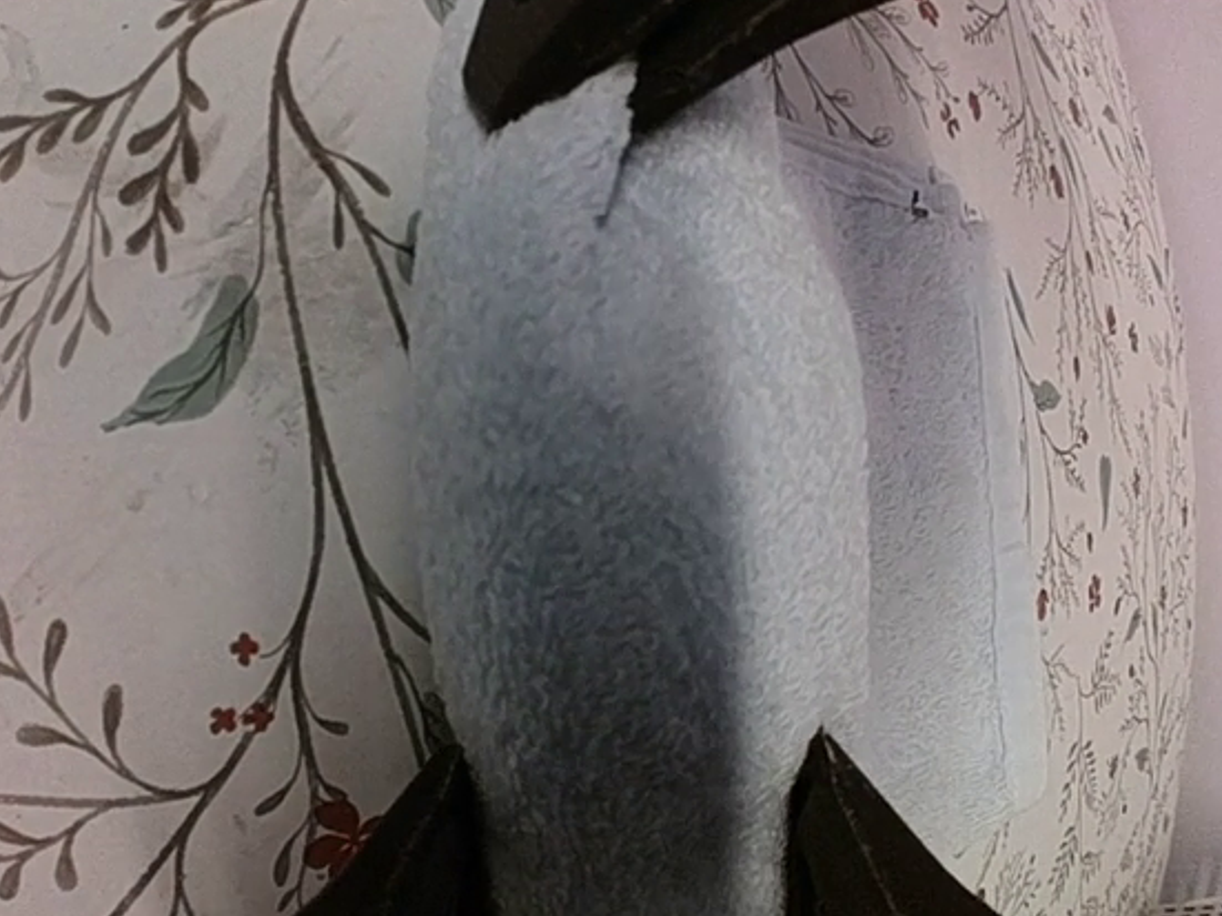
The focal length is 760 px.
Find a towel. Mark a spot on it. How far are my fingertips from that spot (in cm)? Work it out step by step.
Where the fingertips would meet: at (634, 773), depth ≈ 9.3 cm
Towel: at (644, 482), depth ≈ 8.1 cm
Ahead = object depth − fingertip depth = 8.1 − 9.3 = -1.2 cm
Right of the fingertips ≈ 0.1 cm
Down from the fingertips ≈ -4.2 cm
Straight-line distance = √(ahead² + right² + down²) = √((-1.2)² + 0.1² + (-4.2)²) = 4.4 cm
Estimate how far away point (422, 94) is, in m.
0.111
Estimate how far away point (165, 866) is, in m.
0.074
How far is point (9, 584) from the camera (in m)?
0.070
